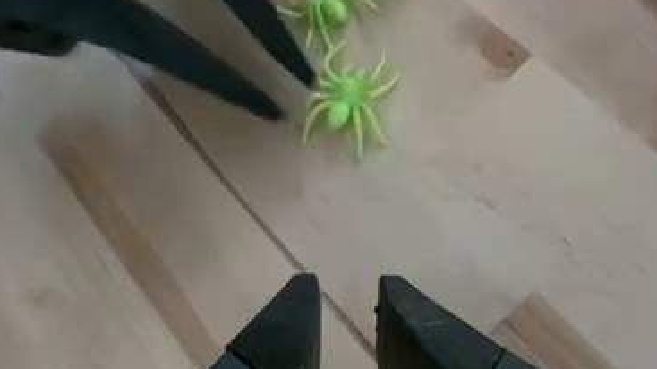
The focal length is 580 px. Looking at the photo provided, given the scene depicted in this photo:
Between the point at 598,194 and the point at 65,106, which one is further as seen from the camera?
the point at 65,106

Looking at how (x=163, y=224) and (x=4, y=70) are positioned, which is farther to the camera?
(x=4, y=70)

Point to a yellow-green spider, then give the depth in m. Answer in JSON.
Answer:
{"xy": [349, 99], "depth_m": 0.172}

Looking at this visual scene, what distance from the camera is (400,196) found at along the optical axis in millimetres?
162

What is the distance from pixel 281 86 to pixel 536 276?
91mm

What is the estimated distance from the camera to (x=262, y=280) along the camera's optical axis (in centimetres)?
17.0

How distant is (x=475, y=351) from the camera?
0.076 meters

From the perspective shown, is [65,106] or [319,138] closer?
[319,138]

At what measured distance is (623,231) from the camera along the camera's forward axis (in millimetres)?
143

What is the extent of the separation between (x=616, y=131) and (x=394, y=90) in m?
0.058

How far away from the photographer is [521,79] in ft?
0.516

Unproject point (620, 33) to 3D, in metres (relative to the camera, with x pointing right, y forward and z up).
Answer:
(0.074, 0.152, 0.038)

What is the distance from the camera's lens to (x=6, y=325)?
7.79 inches

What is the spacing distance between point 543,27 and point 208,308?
0.123 meters

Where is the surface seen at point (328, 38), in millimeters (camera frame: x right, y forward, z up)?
(0, 178, 44)

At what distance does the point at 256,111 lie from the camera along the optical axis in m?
0.158

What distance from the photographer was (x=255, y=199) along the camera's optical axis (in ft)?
0.577

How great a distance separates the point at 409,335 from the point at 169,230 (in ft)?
0.389
